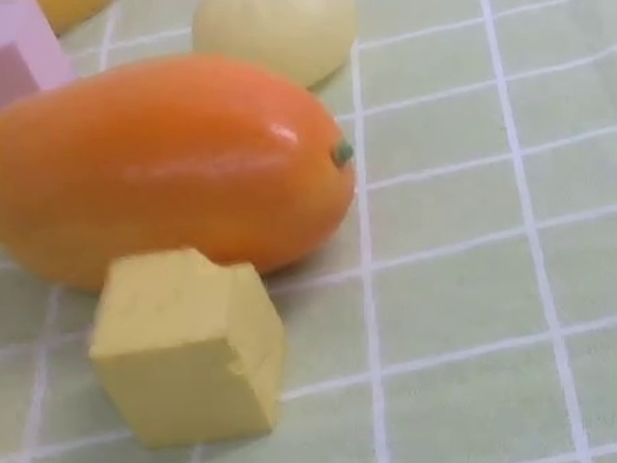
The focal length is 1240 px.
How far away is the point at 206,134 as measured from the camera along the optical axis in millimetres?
328

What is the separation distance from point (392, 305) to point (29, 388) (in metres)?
0.11

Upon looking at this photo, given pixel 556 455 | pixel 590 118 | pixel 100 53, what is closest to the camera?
pixel 556 455

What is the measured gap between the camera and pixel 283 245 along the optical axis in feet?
1.10

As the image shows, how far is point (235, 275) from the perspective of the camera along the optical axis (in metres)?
0.31

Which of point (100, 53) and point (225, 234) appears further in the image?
point (100, 53)

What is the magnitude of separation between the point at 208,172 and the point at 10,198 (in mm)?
62

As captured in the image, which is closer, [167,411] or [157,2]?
[167,411]

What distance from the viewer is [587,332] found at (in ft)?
1.00

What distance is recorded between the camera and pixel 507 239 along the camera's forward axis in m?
0.34

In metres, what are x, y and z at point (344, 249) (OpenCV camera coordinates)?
(0.010, 0.005, 0.361)

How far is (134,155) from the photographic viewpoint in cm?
33.3

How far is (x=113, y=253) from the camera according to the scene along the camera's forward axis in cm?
34.4

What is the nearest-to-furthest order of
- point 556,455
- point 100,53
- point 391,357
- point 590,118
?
point 556,455 → point 391,357 → point 590,118 → point 100,53

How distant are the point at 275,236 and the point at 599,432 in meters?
0.10

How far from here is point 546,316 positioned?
315 millimetres

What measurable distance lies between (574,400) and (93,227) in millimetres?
138

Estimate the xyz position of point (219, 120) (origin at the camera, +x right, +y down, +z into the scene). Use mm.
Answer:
(-23, -29, 329)

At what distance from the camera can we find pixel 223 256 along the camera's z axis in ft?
1.10

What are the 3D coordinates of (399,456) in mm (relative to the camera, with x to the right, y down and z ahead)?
(22, 55, 297)

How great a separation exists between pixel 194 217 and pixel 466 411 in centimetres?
8.9

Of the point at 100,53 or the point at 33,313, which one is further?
the point at 100,53

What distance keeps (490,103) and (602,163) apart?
0.170ft
